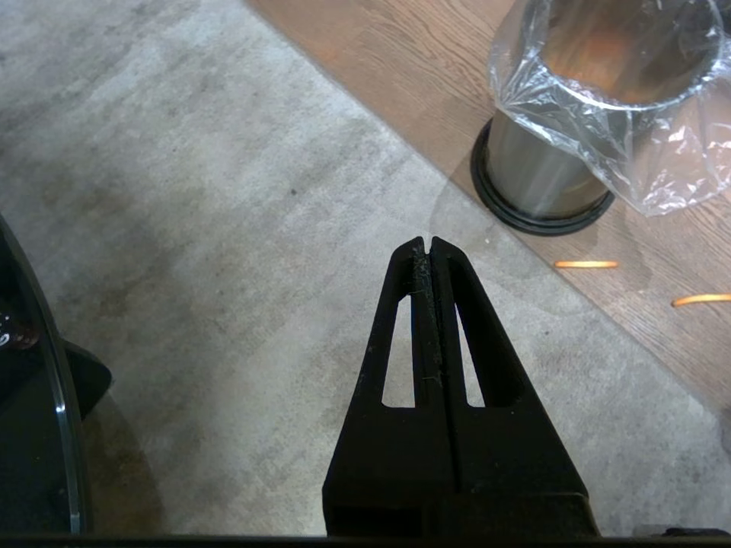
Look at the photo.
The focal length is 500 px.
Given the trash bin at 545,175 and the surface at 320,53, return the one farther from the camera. The surface at 320,53 is more distant.
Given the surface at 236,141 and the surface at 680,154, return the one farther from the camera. The surface at 236,141 is more distant.
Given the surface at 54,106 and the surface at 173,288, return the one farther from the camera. The surface at 54,106 is more distant.
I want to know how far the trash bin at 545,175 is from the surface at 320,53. About 48.6 centimeters.
